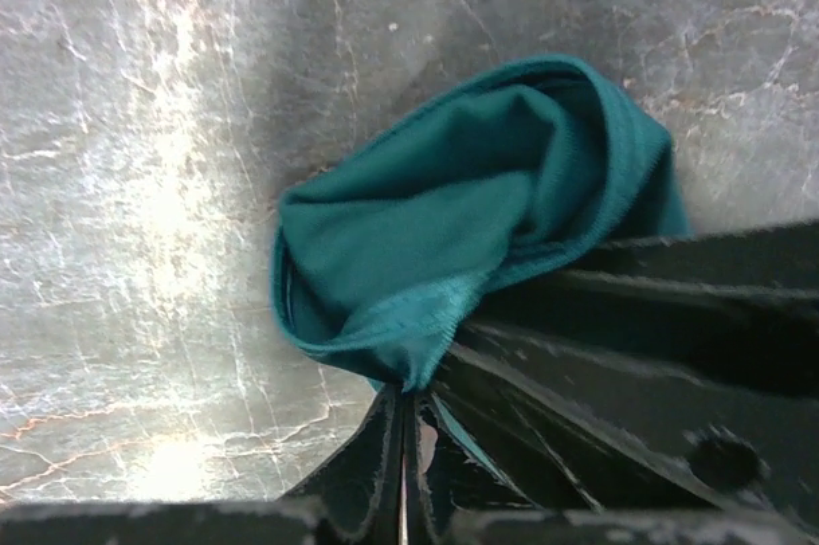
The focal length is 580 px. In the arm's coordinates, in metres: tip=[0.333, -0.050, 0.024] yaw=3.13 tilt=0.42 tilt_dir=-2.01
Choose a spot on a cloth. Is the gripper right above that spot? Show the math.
Cloth: at (518, 173)
Going straight down, the gripper lands at: (395, 365)
Gap right in the image ≈ 0.024 m
Gap up in the image ≈ 0.056 m
Image right, in the arm's axes = (cos(yaw), sin(yaw)) = (cos(3.13), sin(3.13)) = (-1.000, 0.012)
Image up, in the arm's axes = (-sin(yaw), cos(yaw)) = (-0.012, -1.000)
Move = gap right * image right + gap up * image up = 0.024 * (-1.000, 0.012) + 0.056 * (-0.012, -1.000) = (-0.025, -0.056) m
New position = tip + move = (0.333, -0.050) + (-0.025, -0.056) = (0.308, -0.106) m
Length of the move = sqrt((-0.025)^2 + (-0.056)^2) = 0.061 m
Lined up (within 0.02 m)? 0.061 >= 0.02, so no
